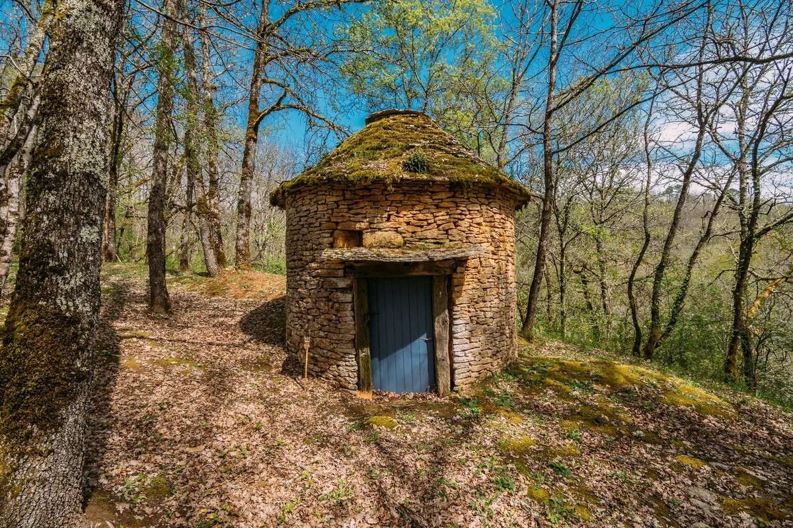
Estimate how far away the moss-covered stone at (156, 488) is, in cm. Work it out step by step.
Edges: (145, 489), (172, 489)
Actual span: about 25.1 cm
Apparent span = 172 - 145 = 27 px
Focal length: about 300 px
Distance = focal length * actual span / apparent span = 300 * 25.1 / 27 = 278.9 cm
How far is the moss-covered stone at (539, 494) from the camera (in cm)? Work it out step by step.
Edges: (527, 488), (548, 499)
Actual span: about 25.1 cm
Apparent span = sqrt((548 - 527)^2 + (499 - 488)^2) = 24 px
Distance = focal length * actual span / apparent span = 300 * 25.1 / 24 = 313.8 cm
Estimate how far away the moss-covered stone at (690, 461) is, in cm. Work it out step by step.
Edges: (675, 456), (704, 466)
Actual span: about 36.8 cm
Apparent span = sqrt((704 - 675)^2 + (466 - 456)^2) = 31 px
Distance = focal length * actual span / apparent span = 300 * 36.8 / 31 = 356.1 cm
